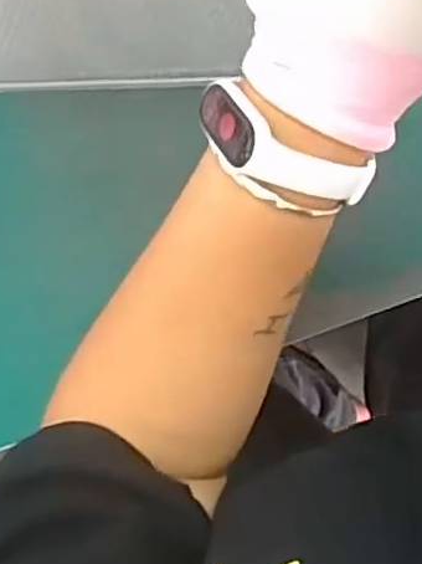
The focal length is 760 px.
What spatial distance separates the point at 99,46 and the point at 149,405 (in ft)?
0.698

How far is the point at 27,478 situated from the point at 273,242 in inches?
5.97

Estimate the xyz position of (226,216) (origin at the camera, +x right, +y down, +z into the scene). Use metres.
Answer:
(0.007, -0.028, 0.324)

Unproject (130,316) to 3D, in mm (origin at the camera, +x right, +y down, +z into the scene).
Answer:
(-35, 15, 348)

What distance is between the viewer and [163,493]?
338 millimetres

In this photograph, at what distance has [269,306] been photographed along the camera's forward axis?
1.098ft

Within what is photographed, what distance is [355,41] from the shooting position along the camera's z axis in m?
0.264

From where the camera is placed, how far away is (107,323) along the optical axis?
362mm

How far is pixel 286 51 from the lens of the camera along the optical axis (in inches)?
11.09

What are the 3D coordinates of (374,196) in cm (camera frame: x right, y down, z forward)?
(12.1, -6.3, 55.1)

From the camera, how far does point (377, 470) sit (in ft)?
1.021

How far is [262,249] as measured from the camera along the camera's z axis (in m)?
0.328

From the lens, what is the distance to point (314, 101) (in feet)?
0.938

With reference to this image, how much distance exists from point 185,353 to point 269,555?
8.9cm

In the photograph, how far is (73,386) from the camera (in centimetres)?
36.9
